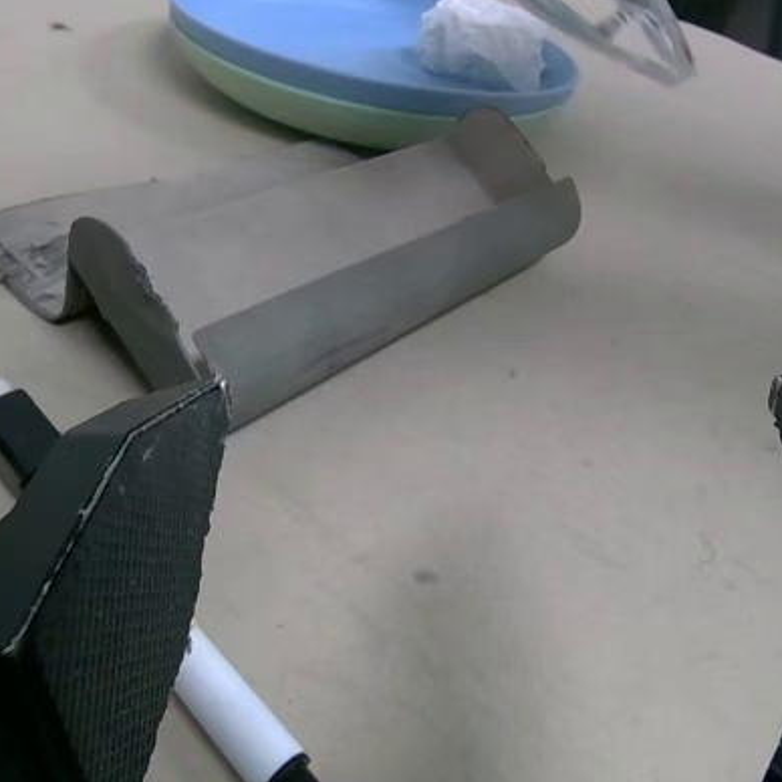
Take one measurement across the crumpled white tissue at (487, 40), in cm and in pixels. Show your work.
Physical size ≈ 5.5 cm
Opposite edges: (419, 24), (543, 53)
Size in pixels = √((543 - 419)² + (53 - 24)²) = 127 px
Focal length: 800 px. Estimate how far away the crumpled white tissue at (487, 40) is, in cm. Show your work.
Distance from the camera = focal length · physical size / size in pixels = 800 · 5.5 / 127 = 34.6 cm
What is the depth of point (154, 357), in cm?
16.2
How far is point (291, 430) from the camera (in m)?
0.176
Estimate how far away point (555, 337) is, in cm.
23.0
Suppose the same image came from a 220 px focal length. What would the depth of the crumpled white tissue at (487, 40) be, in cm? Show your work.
Distance from the camera = focal length · physical size / size in pixels = 220 · 5.5 / 127 = 9.5 cm
